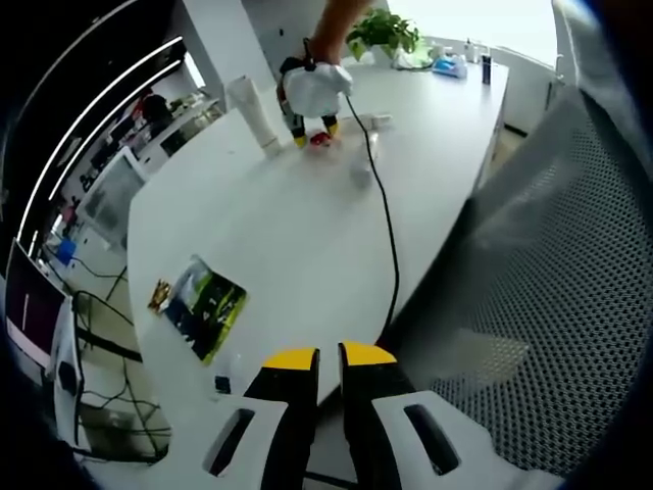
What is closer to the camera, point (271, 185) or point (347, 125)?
point (271, 185)

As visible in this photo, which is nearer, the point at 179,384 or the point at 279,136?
the point at 179,384

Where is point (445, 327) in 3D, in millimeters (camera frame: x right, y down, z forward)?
(114, 82, 182)

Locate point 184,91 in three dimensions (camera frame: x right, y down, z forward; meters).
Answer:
(-3.547, -3.712, 3.327)

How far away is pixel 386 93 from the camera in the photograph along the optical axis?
52.2cm

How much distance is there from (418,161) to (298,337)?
1.006 ft

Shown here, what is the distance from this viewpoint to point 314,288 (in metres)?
0.236

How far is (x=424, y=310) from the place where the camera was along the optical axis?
20.4 centimetres

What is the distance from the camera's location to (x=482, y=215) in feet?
0.720

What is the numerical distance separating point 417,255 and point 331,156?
0.795ft

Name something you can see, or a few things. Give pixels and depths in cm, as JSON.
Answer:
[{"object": "tall white tube", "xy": [255, 112], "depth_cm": 33.9}, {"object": "green sachet", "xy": [204, 306], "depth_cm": 25.5}]

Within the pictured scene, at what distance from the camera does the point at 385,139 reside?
0.367 metres

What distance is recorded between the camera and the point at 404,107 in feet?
1.439

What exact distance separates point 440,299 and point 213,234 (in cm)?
35.3

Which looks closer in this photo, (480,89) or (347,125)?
(347,125)

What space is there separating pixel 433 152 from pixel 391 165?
0.281 feet

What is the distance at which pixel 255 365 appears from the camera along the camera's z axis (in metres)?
0.200

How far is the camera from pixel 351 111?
47.5cm
